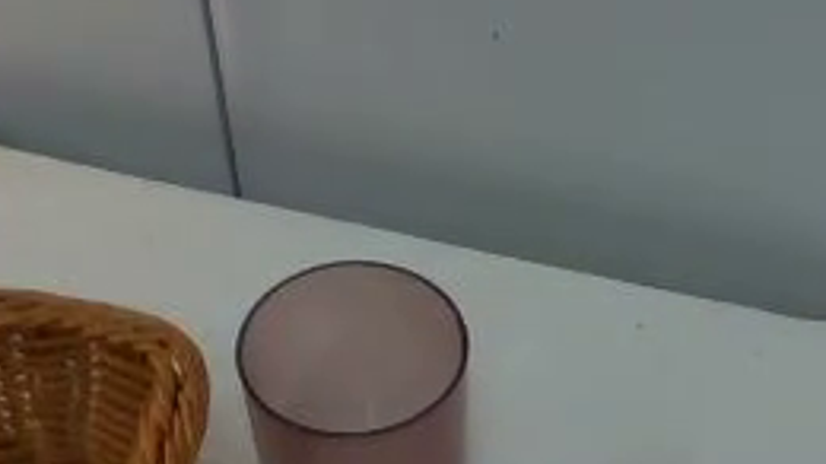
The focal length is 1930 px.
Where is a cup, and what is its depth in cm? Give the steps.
Location: (351, 354)
Opposite edges: (252, 425), (462, 425)
Size in the image = 462 - 252 = 210 px
True size ≈ 6.3 cm
Depth = focal length × true size / size in the image = 1930 × 6.3 / 210 = 57.9 cm
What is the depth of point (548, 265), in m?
0.796
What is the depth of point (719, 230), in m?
0.755
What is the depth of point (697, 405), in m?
0.706
